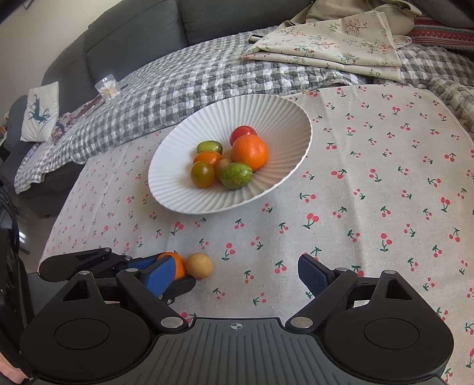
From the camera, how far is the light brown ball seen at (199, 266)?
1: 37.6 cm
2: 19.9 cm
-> 2
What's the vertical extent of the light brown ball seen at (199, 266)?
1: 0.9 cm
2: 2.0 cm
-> 2
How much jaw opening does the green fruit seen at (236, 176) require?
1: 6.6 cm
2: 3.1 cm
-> 2
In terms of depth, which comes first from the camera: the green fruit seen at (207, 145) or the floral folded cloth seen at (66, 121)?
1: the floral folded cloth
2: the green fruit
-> 2
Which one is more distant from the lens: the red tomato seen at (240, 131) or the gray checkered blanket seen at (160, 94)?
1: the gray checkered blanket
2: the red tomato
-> 1
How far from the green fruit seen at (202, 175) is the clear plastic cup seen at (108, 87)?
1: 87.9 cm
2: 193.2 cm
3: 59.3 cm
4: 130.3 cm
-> 3
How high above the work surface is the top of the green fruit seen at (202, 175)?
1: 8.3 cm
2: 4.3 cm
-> 2
